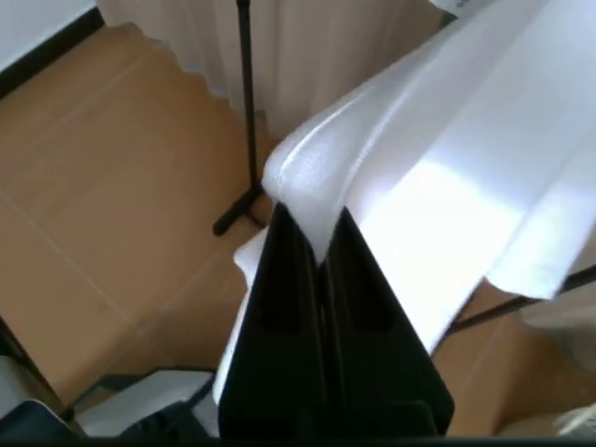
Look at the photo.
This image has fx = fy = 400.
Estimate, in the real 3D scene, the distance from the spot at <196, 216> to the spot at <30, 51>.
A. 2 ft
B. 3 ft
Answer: B
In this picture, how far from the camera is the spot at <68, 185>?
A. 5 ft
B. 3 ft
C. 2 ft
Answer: A
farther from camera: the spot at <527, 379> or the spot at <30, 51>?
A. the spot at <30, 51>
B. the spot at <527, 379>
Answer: A
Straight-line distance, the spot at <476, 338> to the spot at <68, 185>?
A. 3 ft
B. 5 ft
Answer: B
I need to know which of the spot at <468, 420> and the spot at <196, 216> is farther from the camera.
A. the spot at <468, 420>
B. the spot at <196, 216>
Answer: B
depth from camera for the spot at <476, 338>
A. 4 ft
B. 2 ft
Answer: A
